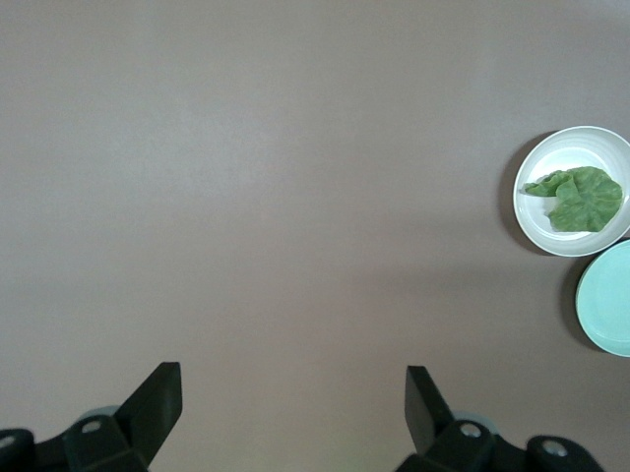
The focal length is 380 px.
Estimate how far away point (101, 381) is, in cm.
66.4
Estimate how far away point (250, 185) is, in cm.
60.8
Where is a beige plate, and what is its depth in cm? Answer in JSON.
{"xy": [551, 162], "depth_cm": 59.0}
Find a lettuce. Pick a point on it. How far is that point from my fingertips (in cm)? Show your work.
Where the fingertips would meet: pixel (294, 384), depth ≈ 16.4 cm
Lettuce: pixel (580, 197), depth ≈ 58.4 cm
Forward = object depth − fingertip depth = 58.4 − 16.4 = 42.0 cm
Right of the fingertips ≈ 41.5 cm
Down from the fingertips ≈ -12.9 cm
Straight-line distance = √(forward² + right² + down²) = √(42.0² + 41.5² + (-12.9)²) = 60.4 cm
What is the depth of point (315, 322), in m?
0.64
